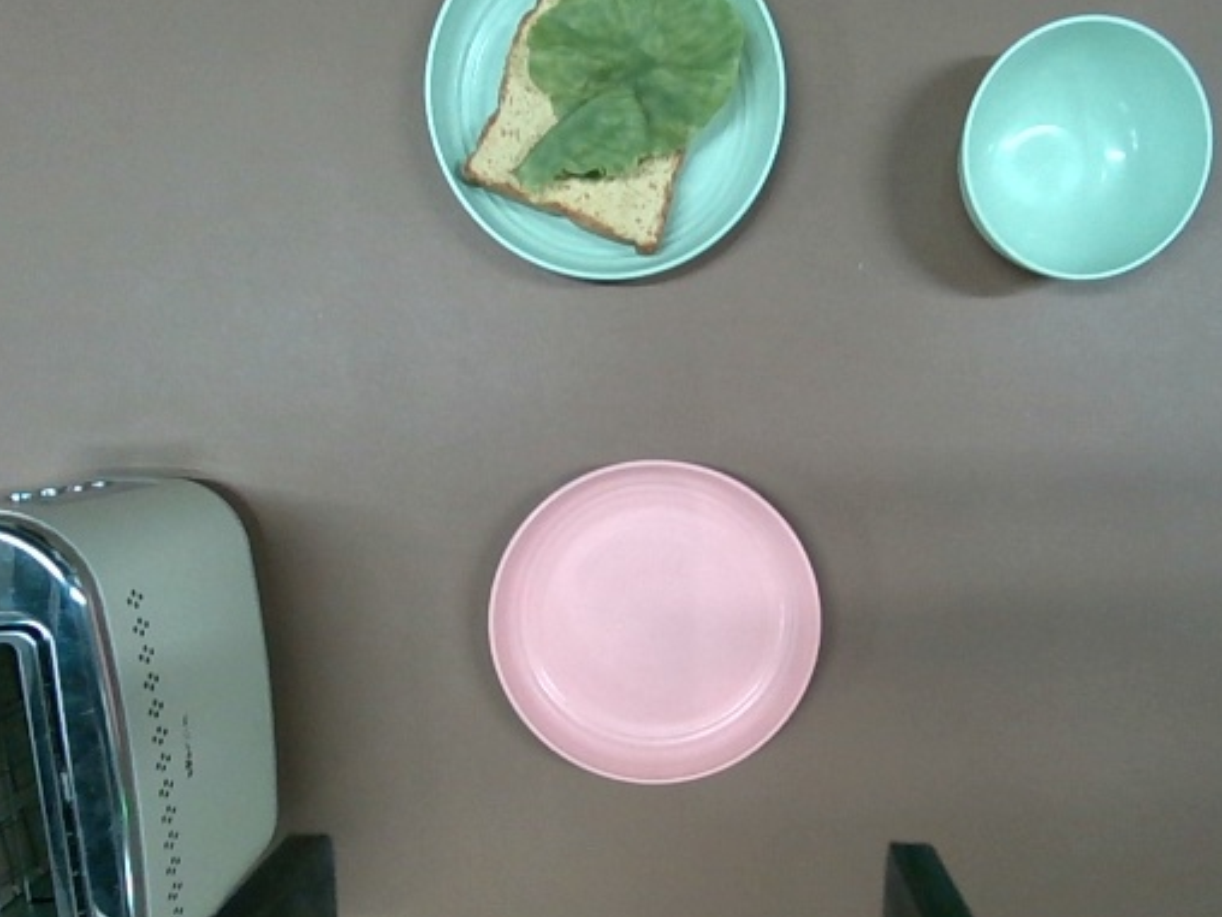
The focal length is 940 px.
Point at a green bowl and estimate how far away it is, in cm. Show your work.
Position in the image: (1088, 131)
Edge pixels: (1086, 15), (1086, 277)
Size in the image = 277 - 15 = 262 px
True size ≈ 13.4 cm
Depth = focal length · true size / size in the image = 940 · 13.4 / 262 = 48.1 cm
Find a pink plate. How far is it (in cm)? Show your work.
Position in the image: (655, 590)
Edge pixels: (489, 620), (819, 620)
Size in the image = 819 - 489 = 330 px
True size ≈ 19.8 cm
Depth = focal length · true size / size in the image = 940 · 19.8 / 330 = 56.4 cm
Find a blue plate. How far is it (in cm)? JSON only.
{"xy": [730, 157], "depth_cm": 52.6}
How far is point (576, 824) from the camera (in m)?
0.597
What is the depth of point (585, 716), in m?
0.574
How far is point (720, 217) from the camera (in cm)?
52.9
